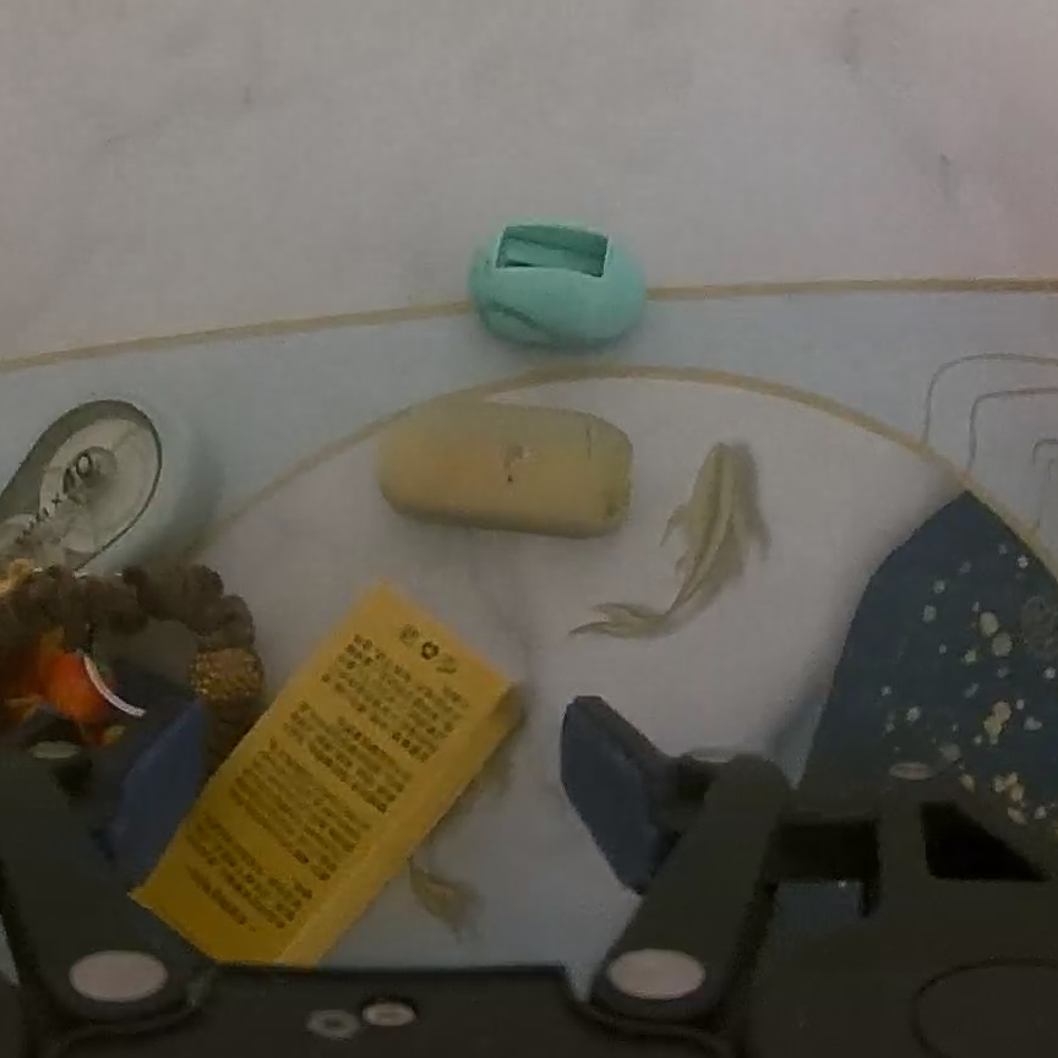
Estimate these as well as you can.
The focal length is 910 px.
In the real world, the longest dimension of the teal egg-shaped sharpener at pixel <543, 282> is about 1.5 inches.
The direct distance between the yellow packet at pixel <393, 713> and the teal egg-shaped sharpener at pixel <543, 282> works out to 3.8 inches.
